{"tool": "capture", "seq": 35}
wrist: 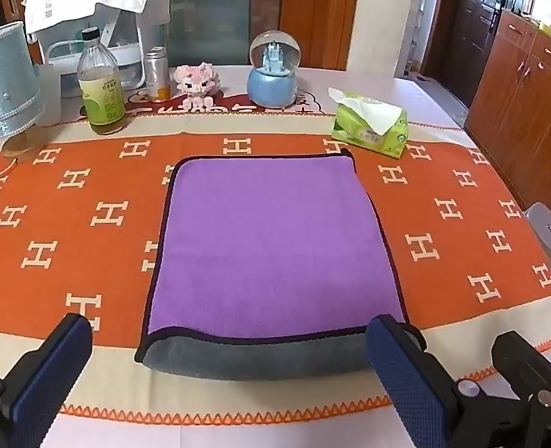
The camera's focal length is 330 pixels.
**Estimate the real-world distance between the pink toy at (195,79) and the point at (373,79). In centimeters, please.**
The distance is about 50.7 centimetres.

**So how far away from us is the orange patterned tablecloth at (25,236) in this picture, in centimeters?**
The depth is 36.3 centimetres.

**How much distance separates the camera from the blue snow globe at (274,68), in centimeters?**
It's about 58.5 centimetres away.

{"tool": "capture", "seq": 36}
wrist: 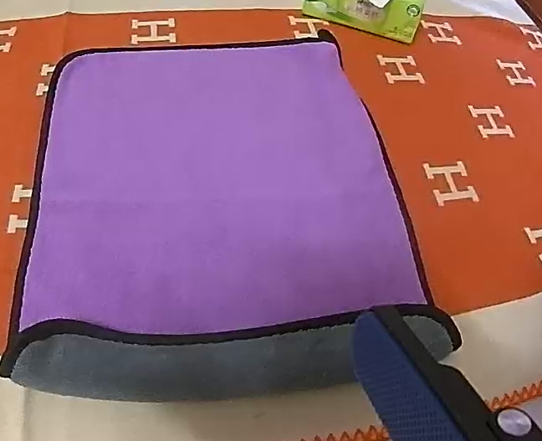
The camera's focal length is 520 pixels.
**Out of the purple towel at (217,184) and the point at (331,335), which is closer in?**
The point at (331,335) is closer to the camera.

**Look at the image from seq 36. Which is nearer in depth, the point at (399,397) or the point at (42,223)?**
the point at (399,397)

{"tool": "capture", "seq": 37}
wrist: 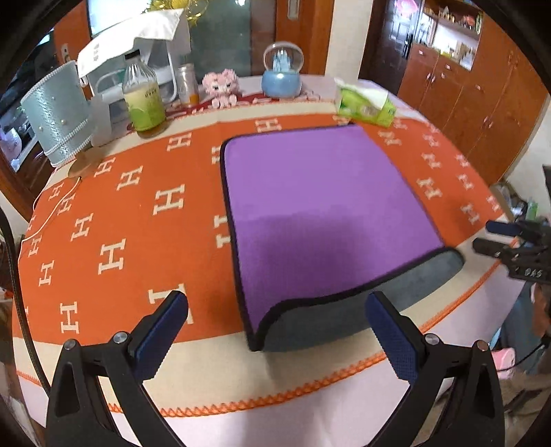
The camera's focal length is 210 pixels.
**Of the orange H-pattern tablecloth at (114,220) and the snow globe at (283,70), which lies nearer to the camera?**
The orange H-pattern tablecloth, I think.

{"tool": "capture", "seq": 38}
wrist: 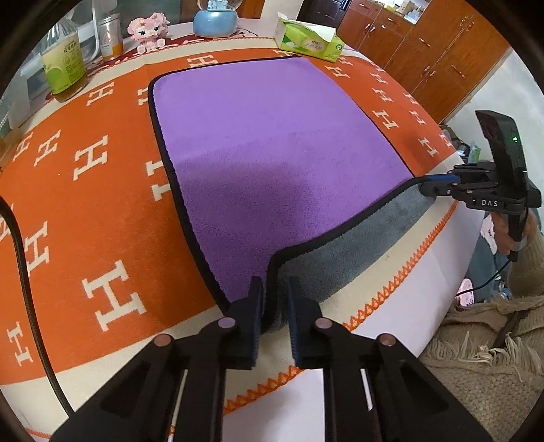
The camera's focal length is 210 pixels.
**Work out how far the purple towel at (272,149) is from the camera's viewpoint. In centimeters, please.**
It's roughly 19.5 centimetres from the lens.

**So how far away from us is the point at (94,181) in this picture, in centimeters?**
Around 14.5 centimetres.

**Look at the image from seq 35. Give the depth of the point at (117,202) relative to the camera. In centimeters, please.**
Somewhere near 42.5 centimetres.

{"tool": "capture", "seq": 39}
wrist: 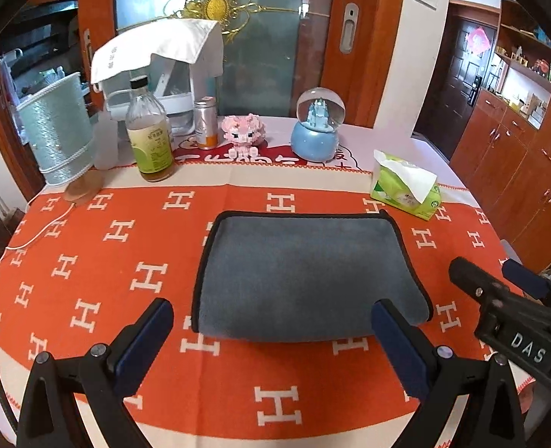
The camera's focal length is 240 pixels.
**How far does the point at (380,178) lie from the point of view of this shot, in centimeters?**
The depth is 38.2 centimetres.

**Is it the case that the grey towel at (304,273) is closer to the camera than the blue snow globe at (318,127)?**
yes

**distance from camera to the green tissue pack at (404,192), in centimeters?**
Estimated at 37.2 centimetres.

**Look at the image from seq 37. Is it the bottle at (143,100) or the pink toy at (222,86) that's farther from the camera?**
The pink toy lies farther out.

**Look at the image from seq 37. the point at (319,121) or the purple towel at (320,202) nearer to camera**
The purple towel at (320,202) is closer to the camera.

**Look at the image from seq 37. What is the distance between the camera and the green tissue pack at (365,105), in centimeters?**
The camera is 37.0 centimetres from the green tissue pack at (365,105).

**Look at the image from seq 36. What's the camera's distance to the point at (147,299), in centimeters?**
The camera is 33.6 centimetres from the point at (147,299).

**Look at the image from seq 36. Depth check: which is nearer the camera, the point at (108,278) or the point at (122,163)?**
The point at (108,278), by the look of it.

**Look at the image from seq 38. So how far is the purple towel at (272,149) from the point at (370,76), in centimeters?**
About 42.7 centimetres apart.

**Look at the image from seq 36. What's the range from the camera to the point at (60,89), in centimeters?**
That's 42.5 centimetres.

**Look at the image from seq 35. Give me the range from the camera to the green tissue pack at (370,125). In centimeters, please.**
Maybe 50.5 centimetres.

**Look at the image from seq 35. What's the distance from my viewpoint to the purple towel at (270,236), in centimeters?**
Its depth is about 41.1 centimetres.

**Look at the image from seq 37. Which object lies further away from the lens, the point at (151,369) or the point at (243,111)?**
The point at (243,111) is deeper.

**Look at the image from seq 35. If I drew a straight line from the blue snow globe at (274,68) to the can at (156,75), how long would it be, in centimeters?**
About 23.6 centimetres apart.

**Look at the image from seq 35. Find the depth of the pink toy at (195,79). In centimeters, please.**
57.2 centimetres, roughly.

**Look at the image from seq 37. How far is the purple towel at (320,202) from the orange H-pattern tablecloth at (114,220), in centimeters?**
Looks like 30.0 centimetres.

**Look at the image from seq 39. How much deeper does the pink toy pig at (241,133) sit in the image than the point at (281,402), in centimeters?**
Looks like 24.8 centimetres.

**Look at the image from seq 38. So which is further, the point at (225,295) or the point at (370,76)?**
Probably the point at (370,76).

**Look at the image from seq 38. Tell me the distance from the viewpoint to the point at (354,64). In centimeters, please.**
Roughly 38.1 centimetres from the viewpoint.

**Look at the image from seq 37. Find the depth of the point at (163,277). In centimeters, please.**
Its depth is about 21.3 centimetres.

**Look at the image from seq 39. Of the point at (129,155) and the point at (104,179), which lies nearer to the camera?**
The point at (104,179) is nearer.

